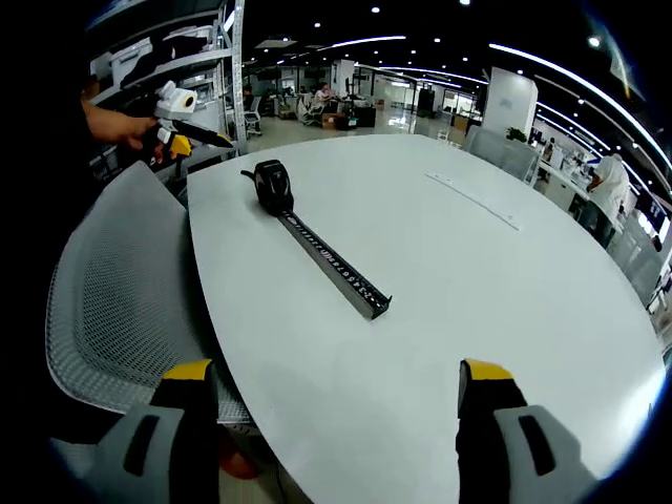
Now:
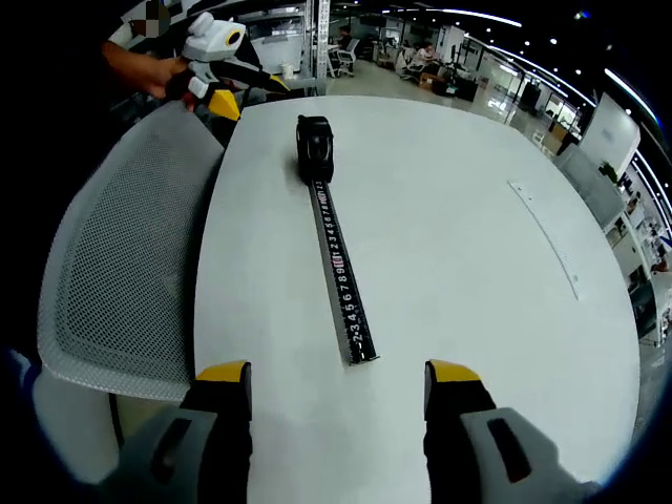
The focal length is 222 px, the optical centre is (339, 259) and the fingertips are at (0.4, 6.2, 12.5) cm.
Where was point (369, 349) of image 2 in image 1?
[380, 298]
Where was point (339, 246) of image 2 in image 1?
[322, 246]
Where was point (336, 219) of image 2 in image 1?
[311, 231]
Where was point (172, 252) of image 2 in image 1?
[170, 287]
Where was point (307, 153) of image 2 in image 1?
[271, 189]
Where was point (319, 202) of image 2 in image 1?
[292, 224]
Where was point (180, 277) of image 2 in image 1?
[183, 308]
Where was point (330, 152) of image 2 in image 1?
[288, 185]
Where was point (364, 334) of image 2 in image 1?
[371, 290]
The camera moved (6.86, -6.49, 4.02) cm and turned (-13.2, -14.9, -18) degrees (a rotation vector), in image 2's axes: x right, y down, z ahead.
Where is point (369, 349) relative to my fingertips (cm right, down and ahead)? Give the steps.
Match in image 1: (380, 298)
Lens distortion: small
Corrected for the turn = (380, 298) rotated by (13.2, 14.9, 18) degrees = (435, 269)
Parallax in y = 269 - 349 = -80 px
Pixels from centre = 269 - 259 = 10 px
Depth = (focal length * move down - pixels from centre * move ahead) / parallax = (222 * (-6.49) - 10 * 4.02) / (-80) = (-1440.78 - 40.2) / (-80) = -1480.98 / (-80) = 18.5 cm
Right of the camera ≈ 2.6 cm
Down from the camera ≈ 8.0 cm
From the fingertips = (right, down, depth) - fingertips = (2.6, 8.0, 18.5) - (0.4, 6.2, 12.5) = (2.2, 1.8, 6.0) cm
Would the fingertips close on that exact spot? no
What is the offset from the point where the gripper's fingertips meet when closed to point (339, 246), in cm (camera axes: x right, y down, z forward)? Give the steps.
Match in image 1: (322, 246)
Lens distortion: small
Corrected for the turn = (322, 246) rotated by (13.2, 14.9, 18) degrees = (394, 197)
Parallax in x = 394 - 339 = 55 px
Pixels from centre = 394 - 339 = 55 px
Depth = (focal length * move right - pixels from centre * move ahead) / parallax = (222 * 6.86 - 55 * 4.02) / 55 = (1522.92 - 221.1) / 55 = 1301.82 / 55 = 23.7 cm
Right of the camera = (x - centre x) * depth / focal length = (339 - 339) * 23.7 / 222 = 0.0 cm
Down from the camera = (y - centre y) * depth / focal length = (246 - 259) * 23.7 / 222 = -1.4 cm
From the fingertips = (right, down, depth) - fingertips = (0.0, -1.4, 23.7) - (0.4, 6.2, 12.5) = (-0.4, -7.6, 11.2) cm
Would the fingertips close on that exact spot? no
